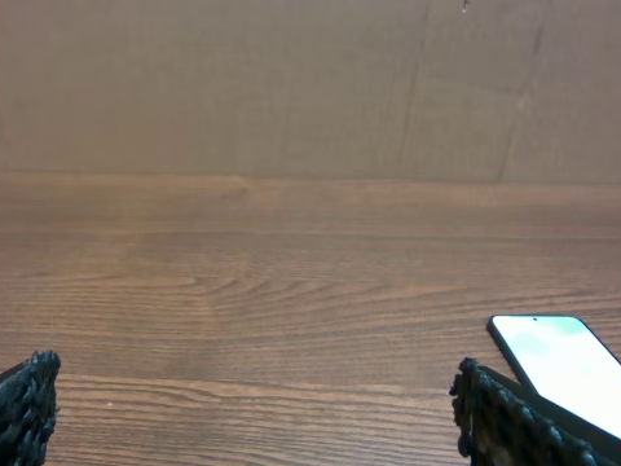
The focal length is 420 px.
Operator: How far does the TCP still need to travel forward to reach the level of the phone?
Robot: 0.159 meters
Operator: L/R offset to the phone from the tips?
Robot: 0.219 meters right
